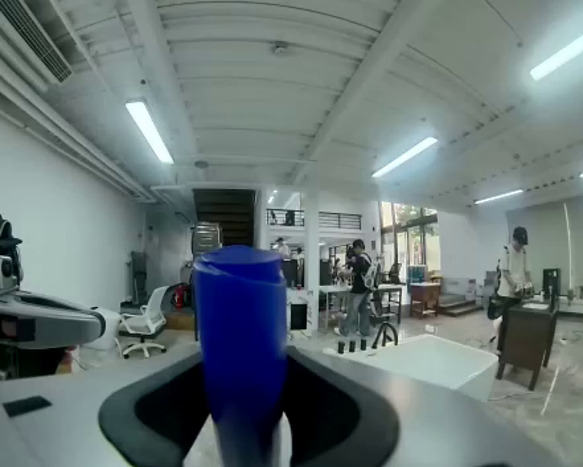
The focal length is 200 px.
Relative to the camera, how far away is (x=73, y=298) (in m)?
1.641

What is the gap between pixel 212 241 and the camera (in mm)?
3559

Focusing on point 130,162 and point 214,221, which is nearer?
point 130,162

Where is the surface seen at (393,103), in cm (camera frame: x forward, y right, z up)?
(199.4, 115.8, 142.7)

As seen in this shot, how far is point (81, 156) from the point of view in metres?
1.733

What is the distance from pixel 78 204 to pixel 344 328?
15.035 ft

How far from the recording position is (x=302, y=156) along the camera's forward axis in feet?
10.542

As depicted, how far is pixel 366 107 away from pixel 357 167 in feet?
5.034

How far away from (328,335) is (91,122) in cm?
463.2

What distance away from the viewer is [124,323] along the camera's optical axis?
1711 millimetres

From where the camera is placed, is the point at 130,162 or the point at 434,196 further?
the point at 434,196

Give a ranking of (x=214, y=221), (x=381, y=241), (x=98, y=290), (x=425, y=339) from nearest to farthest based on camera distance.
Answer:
(x=425, y=339) < (x=98, y=290) < (x=214, y=221) < (x=381, y=241)

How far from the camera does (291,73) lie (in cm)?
164.1

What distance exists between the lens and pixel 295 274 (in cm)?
381.6

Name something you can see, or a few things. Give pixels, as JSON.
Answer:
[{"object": "tub", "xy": [434, 357]}, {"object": "bottle", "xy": [242, 367]}]

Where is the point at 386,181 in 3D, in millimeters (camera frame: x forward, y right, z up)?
(4156, 2020, 1095)

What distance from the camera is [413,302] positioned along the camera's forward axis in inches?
171.58

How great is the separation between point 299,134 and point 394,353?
265.8cm
